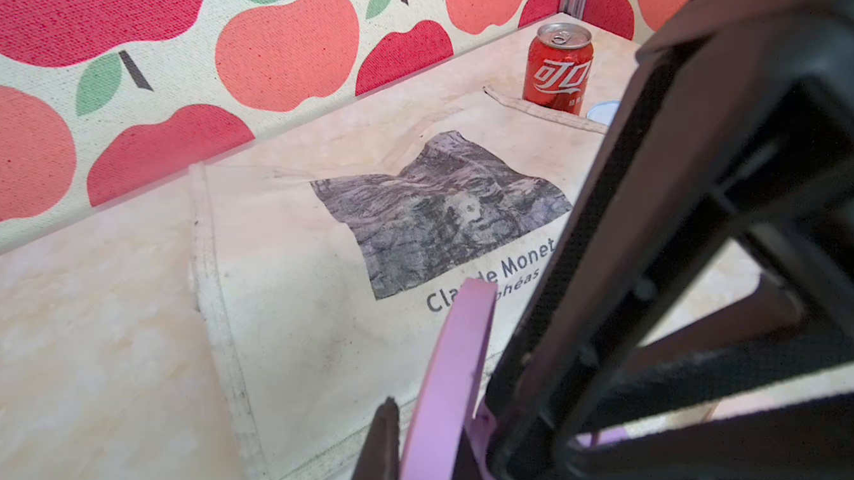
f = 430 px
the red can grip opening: 6 centimetres
